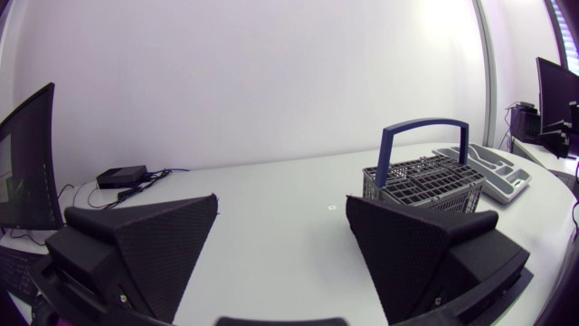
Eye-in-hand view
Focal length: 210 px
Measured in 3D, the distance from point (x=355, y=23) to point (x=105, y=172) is 125.7 cm.
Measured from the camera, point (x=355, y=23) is 69.5 cm away.
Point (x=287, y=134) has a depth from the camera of 79.6 cm.
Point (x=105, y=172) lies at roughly 66.2 cm from the camera.
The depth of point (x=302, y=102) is 76.9 cm.
